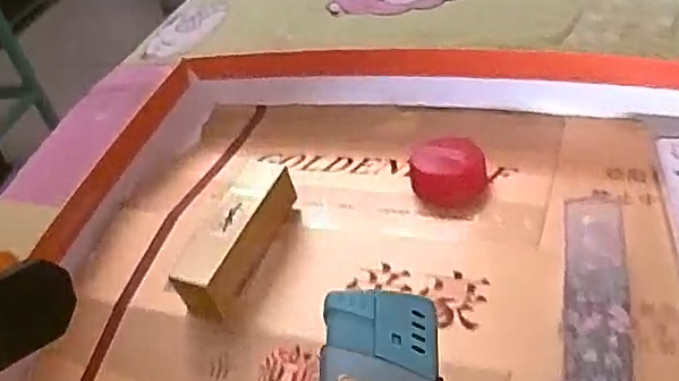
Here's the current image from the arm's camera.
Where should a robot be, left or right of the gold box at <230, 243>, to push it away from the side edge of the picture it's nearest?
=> Left
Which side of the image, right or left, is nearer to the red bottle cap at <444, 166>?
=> Right
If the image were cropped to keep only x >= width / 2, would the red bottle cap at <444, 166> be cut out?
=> No
